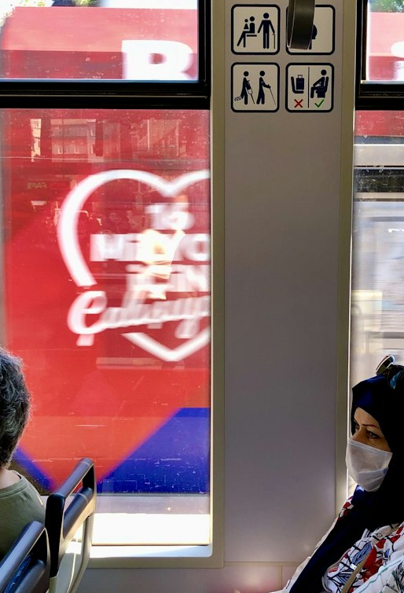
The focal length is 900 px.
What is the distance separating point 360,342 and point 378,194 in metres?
0.47

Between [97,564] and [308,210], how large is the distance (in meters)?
1.28

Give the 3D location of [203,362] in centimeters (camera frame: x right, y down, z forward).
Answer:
(1, 21, 289)

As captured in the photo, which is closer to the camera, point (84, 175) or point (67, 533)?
point (67, 533)

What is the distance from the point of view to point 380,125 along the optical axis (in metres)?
2.78

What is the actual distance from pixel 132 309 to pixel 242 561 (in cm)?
87

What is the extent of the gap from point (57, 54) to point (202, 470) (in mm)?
1369

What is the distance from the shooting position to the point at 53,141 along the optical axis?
2.90 meters

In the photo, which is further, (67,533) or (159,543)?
(159,543)

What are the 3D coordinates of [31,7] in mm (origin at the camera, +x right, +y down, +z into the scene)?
(-513, -873, 2851)

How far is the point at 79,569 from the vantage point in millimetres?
2500

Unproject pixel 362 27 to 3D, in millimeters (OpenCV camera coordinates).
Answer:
(490, -815, 2772)

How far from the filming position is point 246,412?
2.76 metres

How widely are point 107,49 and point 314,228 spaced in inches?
32.7

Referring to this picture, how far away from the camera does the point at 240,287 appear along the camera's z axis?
2.75 metres

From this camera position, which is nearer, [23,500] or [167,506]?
[23,500]

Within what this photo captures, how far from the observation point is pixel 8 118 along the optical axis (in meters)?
2.91

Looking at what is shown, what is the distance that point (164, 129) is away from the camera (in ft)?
9.35

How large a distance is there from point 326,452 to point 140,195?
1.00 m

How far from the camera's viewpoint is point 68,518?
223 centimetres

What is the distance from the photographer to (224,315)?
9.05 ft
